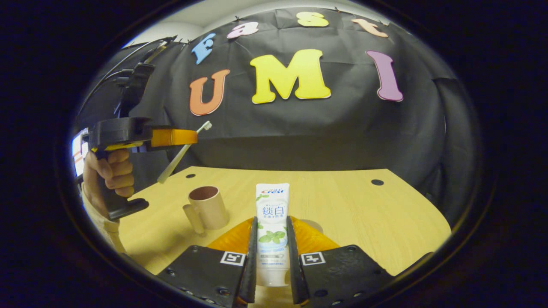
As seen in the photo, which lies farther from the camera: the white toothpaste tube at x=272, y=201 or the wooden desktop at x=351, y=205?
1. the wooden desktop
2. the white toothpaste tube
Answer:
1
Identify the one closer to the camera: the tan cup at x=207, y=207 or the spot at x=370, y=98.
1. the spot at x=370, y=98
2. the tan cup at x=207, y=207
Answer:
2
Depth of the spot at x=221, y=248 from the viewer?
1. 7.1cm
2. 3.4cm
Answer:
1
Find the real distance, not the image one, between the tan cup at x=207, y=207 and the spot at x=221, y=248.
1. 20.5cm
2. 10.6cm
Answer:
1
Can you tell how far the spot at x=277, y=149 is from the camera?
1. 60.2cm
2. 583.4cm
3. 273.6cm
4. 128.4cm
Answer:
1
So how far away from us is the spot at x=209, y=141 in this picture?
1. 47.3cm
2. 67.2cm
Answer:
2
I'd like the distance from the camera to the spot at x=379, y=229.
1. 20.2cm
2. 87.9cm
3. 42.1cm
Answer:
1
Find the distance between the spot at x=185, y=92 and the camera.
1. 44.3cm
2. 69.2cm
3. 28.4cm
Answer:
2
